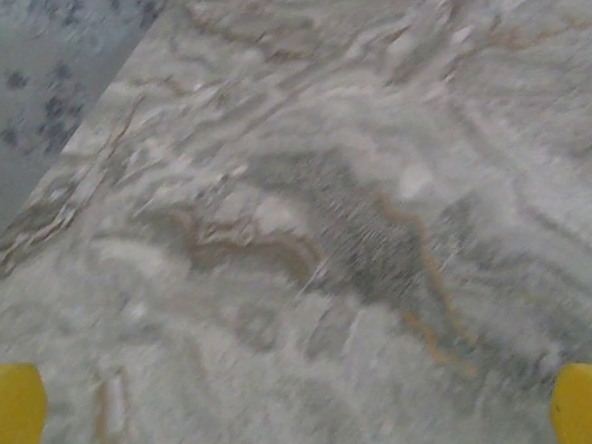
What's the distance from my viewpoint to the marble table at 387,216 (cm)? 18.2 centimetres or so.
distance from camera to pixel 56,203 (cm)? Depth: 24.2 centimetres.
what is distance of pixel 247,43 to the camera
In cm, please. I'd estimate 25.7 centimetres.
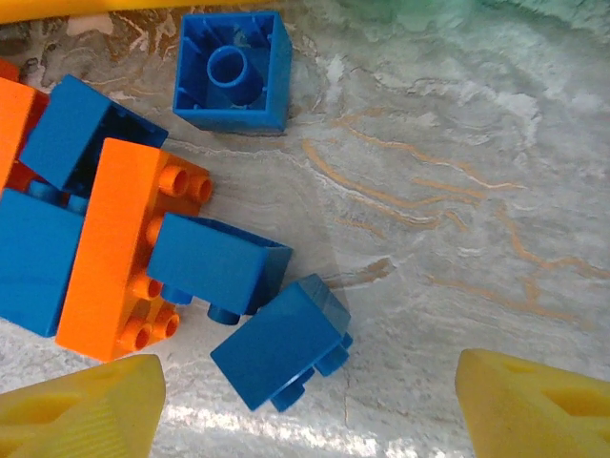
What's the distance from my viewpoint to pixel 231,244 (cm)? 10.0 centimetres or so.
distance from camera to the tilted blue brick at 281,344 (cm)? Depth: 9.6 centimetres.
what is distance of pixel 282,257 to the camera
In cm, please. I'd estimate 11.8 centimetres.
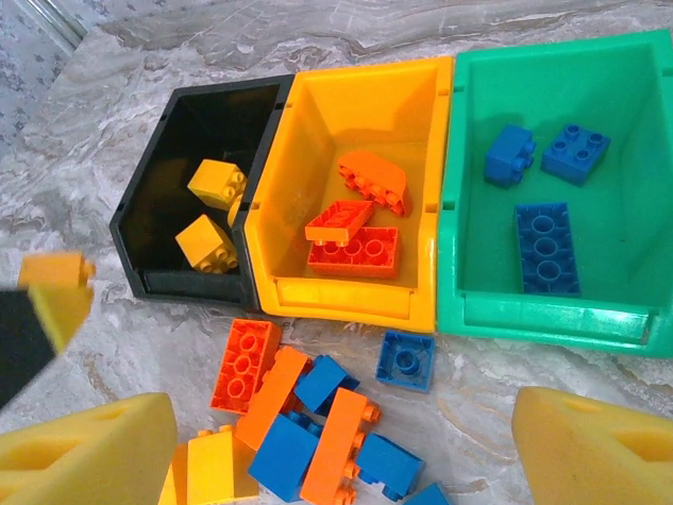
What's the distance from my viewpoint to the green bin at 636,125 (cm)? 25.4 centimetres or so.
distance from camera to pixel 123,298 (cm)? Depth: 38.2 centimetres.
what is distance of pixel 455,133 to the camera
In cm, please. I'd estimate 24.8 centimetres.
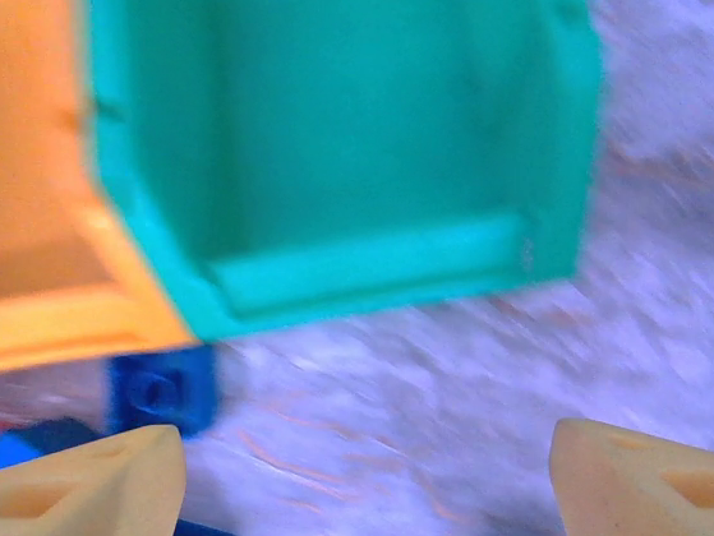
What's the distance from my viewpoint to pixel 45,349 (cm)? 16.5 centimetres or so.
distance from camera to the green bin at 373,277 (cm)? Depth: 14.8 centimetres.
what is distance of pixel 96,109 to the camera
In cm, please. I'd estimate 12.0 centimetres.
